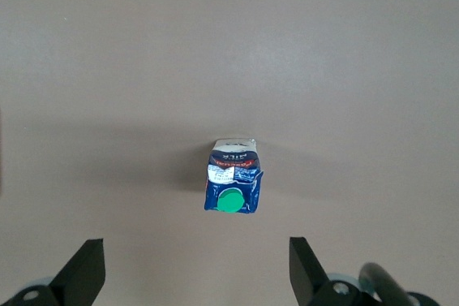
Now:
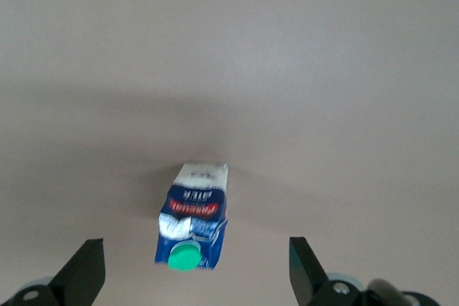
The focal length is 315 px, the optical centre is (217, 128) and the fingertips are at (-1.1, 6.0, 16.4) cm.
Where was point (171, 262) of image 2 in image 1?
[220, 204]
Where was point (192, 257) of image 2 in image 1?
[237, 200]
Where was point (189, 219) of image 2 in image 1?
[232, 168]
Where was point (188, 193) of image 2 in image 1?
[226, 156]
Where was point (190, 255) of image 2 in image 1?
[235, 198]
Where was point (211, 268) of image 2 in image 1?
[251, 213]
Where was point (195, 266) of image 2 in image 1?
[239, 209]
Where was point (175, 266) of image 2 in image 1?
[223, 208]
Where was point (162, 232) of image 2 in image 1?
[211, 179]
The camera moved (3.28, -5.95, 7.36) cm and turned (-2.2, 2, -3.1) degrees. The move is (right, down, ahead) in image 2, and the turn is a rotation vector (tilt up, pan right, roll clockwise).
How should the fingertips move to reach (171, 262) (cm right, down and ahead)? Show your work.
Same point in image 1: (220, 204)
Lens distortion: small
Without the rotation = (220, 204) rotated by (2.2, -2, 3.1) degrees = (205, 191)
Shift in y = 191 - 262 = -71 px
Pixels from centre = 191 - 128 = 63 px
Depth = (focal length * move down - pixels from centre * move ahead) / shift = (315 * (-5.95) - 63 * 7.36) / (-71) = (-1874.25 - 463.68) / (-71) = -2337.93 / (-71) = 32.9 cm
Right of the camera = (x - centre x) * depth / focal length = (171 - 217) * 32.9 / 315 = -4.8 cm
Down from the camera = (y - centre y) * depth / focal length = (262 - 128) * 32.9 / 315 = 14.0 cm
From the fingertips = (right, down, depth) - fingertips = (-4.8, 14.0, 32.9) - (-1.1, 6.0, 16.4) = (-3.7, 8.0, 16.5) cm
Would closing now pinch that exact spot? no
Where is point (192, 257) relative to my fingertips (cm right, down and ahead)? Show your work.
Same point in image 1: (237, 200)
Lens distortion: small
Without the rotation = (237, 200) rotated by (2.2, -2, 3.1) degrees = (222, 188)
Shift in y = 188 - 257 = -69 px
Pixels from centre = 188 - 128 = 60 px
Depth = (focal length * move down - pixels from centre * move ahead) / shift = (315 * (-5.95) - 60 * 7.36) / (-69) = (-1874.25 - 441.6) / (-69) = -2315.85 / (-69) = 33.6 cm
Right of the camera = (x - centre x) * depth / focal length = (192 - 217) * 33.6 / 315 = -2.7 cm
Down from the camera = (y - centre y) * depth / focal length = (257 - 128) * 33.6 / 315 = 13.8 cm
From the fingertips = (right, down, depth) - fingertips = (-2.7, 13.8, 33.6) - (-1.1, 6.0, 16.4) = (-1.6, 7.8, 17.2) cm
Would closing now pinch that exact spot? no
